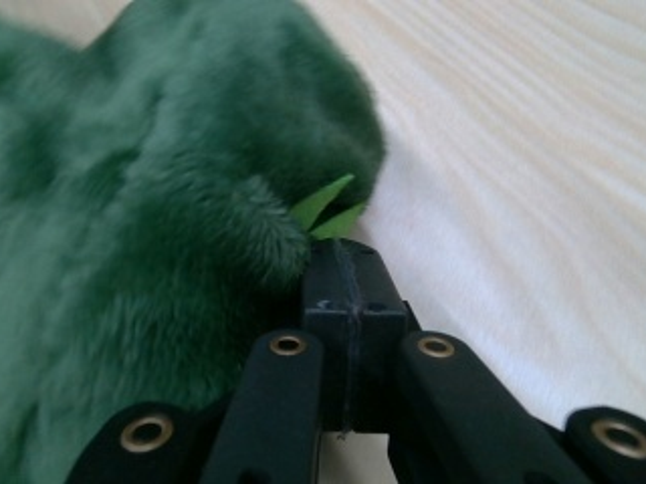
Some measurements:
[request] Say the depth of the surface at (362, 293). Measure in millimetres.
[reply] Its depth is about 81 mm.
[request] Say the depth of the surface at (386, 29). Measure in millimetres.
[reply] Its depth is about 184 mm.
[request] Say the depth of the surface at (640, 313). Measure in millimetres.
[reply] Its depth is about 126 mm.
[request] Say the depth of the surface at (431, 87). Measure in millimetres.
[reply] Its depth is about 168 mm.
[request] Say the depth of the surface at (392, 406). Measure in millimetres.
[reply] Its depth is about 77 mm.
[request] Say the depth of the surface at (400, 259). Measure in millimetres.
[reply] Its depth is about 139 mm.
